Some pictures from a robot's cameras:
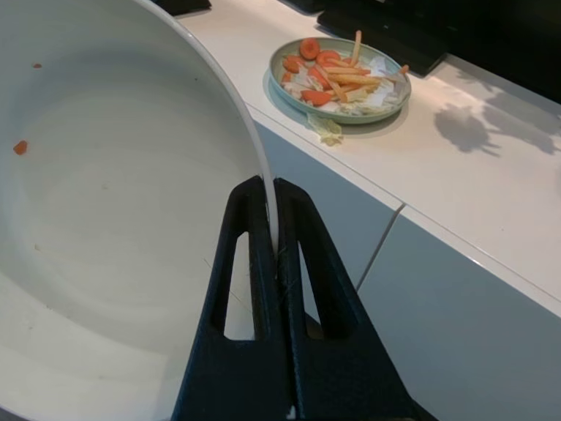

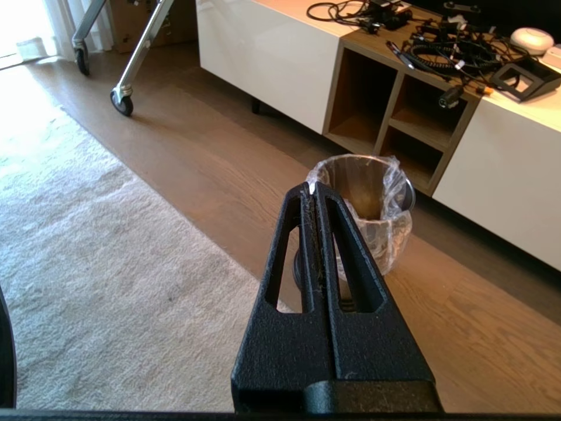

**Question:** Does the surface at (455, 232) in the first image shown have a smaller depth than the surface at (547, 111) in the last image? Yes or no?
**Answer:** yes

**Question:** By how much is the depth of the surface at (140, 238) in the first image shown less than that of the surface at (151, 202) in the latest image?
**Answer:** 93.2cm

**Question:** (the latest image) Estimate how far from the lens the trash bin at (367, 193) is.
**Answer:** around 85.2cm

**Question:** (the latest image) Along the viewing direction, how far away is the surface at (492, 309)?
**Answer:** around 93.5cm

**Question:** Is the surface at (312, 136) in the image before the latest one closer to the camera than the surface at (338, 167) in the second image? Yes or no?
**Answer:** yes

